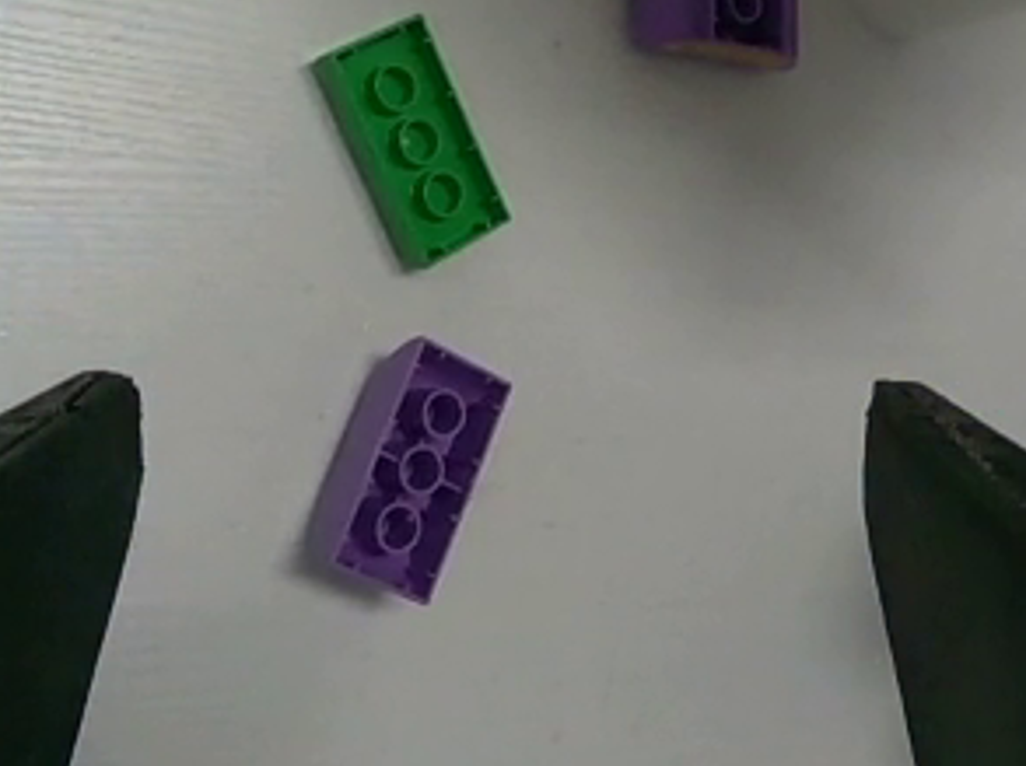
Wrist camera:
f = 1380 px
### If a horizontal line swept down the image from its top edge, which would it touch first, the purple brick @ (411,452) or the green brick @ (386,85)?
the green brick

### Calling sorted(objects, key=lambda o: o.y) on pixel coordinates with y pointing down, which is first, the green brick @ (386,85) or the purple brick @ (411,452)?
the green brick

